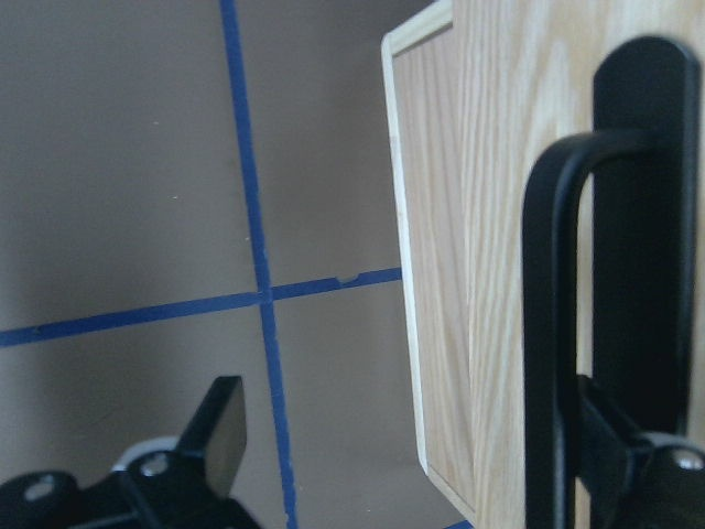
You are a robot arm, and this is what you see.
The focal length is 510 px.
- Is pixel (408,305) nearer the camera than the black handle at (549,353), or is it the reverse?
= black handle at (549,353)
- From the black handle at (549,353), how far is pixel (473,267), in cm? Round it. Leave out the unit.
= 10
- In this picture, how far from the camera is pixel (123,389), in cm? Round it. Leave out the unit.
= 33
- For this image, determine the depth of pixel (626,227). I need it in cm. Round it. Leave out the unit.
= 14
